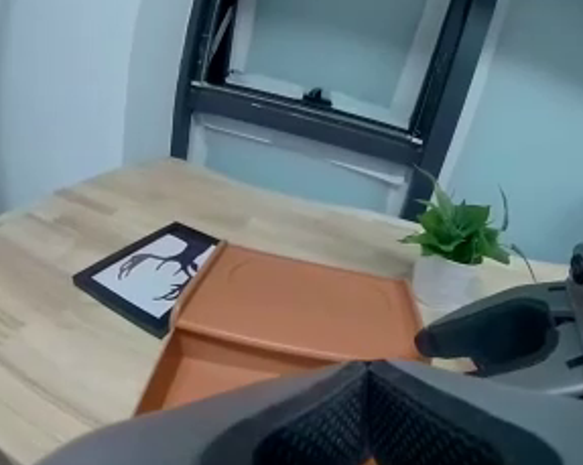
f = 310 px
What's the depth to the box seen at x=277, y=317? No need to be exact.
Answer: 30 cm
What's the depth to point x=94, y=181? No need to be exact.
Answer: 65 cm
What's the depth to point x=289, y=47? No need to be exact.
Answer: 109 cm
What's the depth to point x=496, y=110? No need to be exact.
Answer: 88 cm
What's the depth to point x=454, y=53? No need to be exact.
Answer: 77 cm
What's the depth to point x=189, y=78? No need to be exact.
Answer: 103 cm
